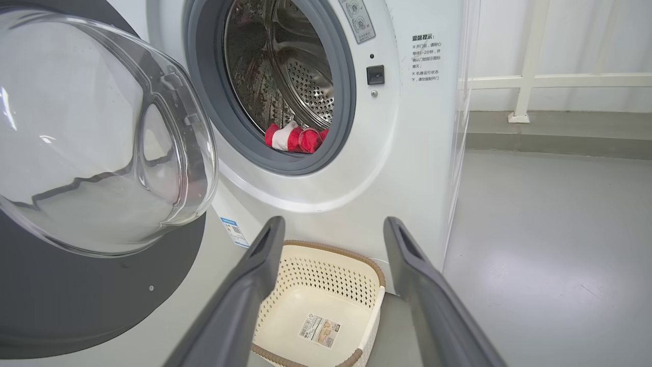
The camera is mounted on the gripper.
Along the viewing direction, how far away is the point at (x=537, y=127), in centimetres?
approx. 90.1 cm
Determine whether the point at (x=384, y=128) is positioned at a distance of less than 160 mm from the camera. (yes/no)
no
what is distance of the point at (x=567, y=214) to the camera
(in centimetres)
approx. 63.9 cm
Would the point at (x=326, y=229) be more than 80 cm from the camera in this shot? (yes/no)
no
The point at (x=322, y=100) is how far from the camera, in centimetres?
approx. 66.0 cm
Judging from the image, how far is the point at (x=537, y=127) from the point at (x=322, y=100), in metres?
approx. 0.825 m
